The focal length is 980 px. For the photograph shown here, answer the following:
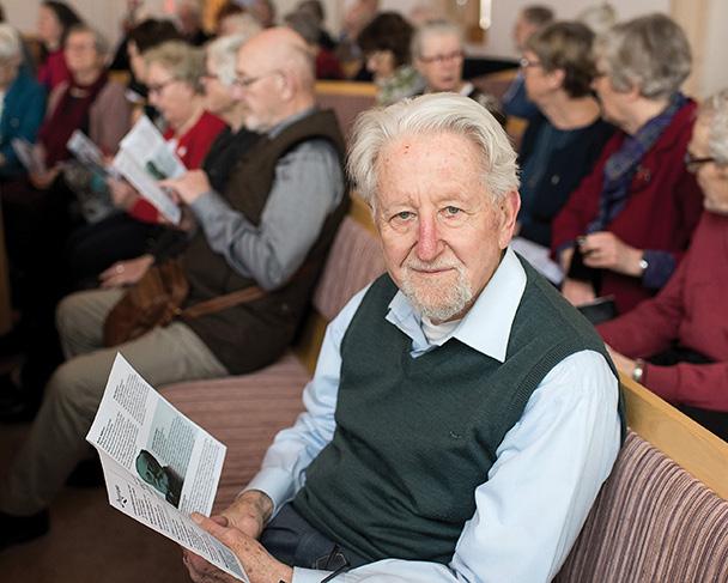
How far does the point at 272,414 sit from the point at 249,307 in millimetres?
374

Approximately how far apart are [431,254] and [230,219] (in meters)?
1.37

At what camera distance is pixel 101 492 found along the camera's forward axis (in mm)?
3336

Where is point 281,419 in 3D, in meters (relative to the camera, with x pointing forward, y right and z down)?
(2.73, -0.23, 0.36)

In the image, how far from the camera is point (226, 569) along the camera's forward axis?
1.56m

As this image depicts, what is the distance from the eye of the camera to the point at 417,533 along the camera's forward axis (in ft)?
5.58

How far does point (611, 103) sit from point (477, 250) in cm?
165

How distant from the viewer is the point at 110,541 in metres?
3.05

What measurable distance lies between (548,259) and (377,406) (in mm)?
1775

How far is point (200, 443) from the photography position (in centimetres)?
185

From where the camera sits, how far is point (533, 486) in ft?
4.90

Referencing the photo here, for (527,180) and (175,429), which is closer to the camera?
(175,429)

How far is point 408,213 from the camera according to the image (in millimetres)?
1683

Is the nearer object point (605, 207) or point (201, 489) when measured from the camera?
point (201, 489)

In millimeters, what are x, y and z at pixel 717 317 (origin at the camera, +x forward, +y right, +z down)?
(2355, 853, 63)

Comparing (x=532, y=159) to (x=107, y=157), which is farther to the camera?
(x=107, y=157)

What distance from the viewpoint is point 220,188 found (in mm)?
3473

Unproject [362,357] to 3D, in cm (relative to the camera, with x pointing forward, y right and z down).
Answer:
(188, 0, 13)

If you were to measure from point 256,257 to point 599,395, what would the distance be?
149cm

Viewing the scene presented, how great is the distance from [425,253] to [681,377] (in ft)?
2.78

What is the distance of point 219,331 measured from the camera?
2938 mm

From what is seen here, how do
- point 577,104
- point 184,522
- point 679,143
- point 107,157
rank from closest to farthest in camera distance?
point 184,522 < point 679,143 < point 577,104 < point 107,157

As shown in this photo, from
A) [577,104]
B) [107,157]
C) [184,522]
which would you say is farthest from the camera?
[107,157]
